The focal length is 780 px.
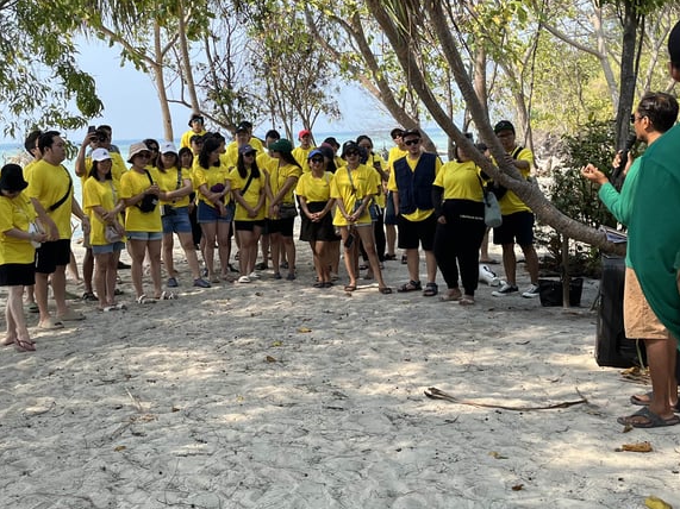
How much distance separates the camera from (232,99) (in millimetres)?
15898

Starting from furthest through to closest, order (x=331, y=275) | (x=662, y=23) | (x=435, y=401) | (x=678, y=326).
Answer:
1. (x=662, y=23)
2. (x=331, y=275)
3. (x=435, y=401)
4. (x=678, y=326)

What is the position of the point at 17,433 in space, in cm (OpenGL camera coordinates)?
(-186, -103, -437)

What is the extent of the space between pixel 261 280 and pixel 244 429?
16.7 ft

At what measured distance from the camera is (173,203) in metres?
8.50

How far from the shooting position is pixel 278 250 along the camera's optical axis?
9.51 m

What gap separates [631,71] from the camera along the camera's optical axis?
8.10 metres

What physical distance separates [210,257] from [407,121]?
2884 millimetres

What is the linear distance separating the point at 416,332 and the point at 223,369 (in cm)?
179

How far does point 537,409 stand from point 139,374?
273cm

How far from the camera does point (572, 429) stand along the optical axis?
4334mm

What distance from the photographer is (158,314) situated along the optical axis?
7.59 meters

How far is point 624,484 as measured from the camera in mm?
3628

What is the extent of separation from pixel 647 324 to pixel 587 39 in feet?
63.5

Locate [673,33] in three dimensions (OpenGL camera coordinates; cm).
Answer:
(93, 63, -228)

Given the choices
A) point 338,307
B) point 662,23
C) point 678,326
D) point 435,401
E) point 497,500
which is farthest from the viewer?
point 662,23

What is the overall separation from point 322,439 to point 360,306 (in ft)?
11.7

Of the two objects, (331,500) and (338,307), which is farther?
(338,307)

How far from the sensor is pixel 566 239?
7.22 m

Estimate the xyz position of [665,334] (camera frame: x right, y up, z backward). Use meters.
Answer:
(1.63, -0.40, -4.15)

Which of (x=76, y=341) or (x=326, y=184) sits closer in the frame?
(x=76, y=341)

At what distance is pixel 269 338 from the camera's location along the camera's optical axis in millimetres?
6580

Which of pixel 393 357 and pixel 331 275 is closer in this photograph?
pixel 393 357
